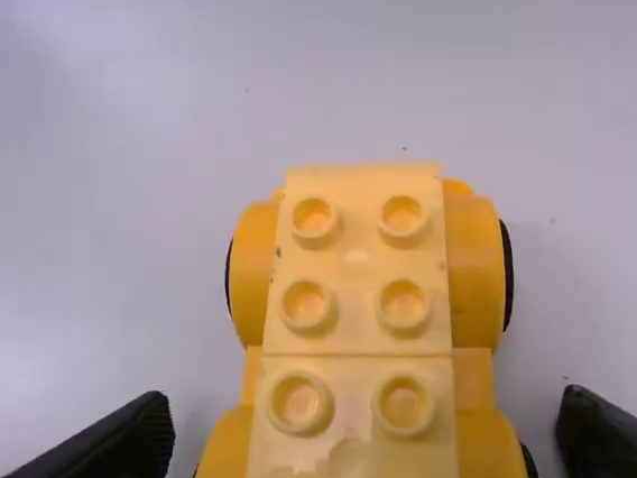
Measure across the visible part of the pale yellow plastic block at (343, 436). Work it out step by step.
Actual size ≈ 3.0 cm
Edges: (251, 436), (454, 436)
Size in the image = 454 - 251 = 203 px
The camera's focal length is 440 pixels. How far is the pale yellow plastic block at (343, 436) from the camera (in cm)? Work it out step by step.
Depth = focal length · actual size / size in the image = 440 · 3.0 / 203 = 6.5 cm
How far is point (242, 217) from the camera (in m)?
0.09
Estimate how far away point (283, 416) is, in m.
0.07
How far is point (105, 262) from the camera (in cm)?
12.9
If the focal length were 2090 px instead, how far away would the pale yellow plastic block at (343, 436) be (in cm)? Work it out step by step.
Depth = focal length · actual size / size in the image = 2090 · 3.0 / 203 = 30.9 cm
